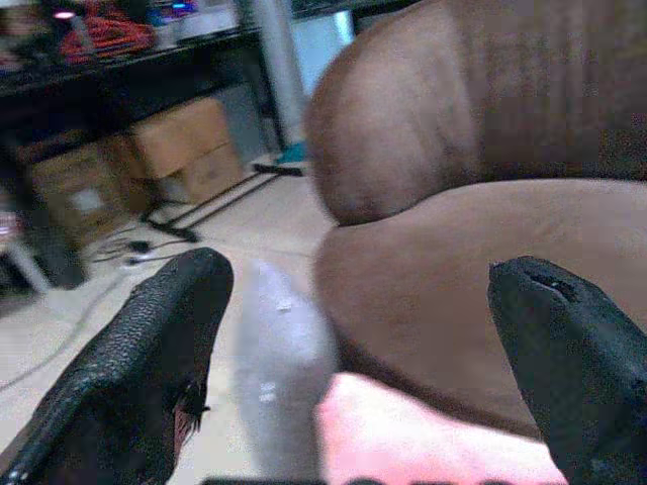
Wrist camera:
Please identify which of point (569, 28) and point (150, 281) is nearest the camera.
Point (150, 281)
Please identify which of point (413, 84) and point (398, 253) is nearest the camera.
Point (398, 253)
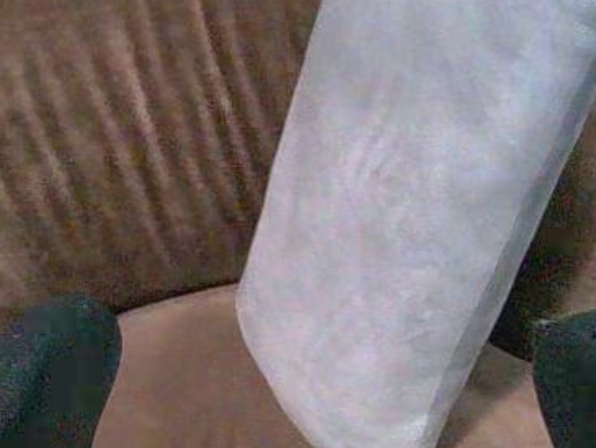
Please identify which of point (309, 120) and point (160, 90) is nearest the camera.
Point (309, 120)
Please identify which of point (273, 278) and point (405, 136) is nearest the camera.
Point (405, 136)
